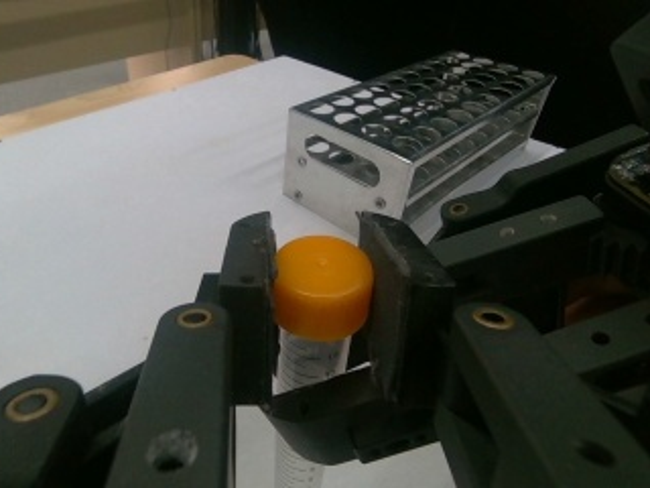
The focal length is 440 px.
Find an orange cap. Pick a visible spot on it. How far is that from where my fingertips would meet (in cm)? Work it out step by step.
Where the fingertips would meet: pixel (308, 251), depth ≈ 11.2 cm
Orange cap: pixel (321, 287), depth ≈ 9.1 cm
Forward = object depth − fingertip depth = 9.1 − 11.2 = -2.1 cm
Right of the fingertips ≈ 0.1 cm
Down from the fingertips ≈ 0.7 cm
Total distance = √(forward² + right² + down²) = √((-2.1)² + 0.1² + 0.7²) = 2.2 cm
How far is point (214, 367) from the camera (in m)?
0.060
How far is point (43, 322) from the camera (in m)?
0.251
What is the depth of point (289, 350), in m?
0.100
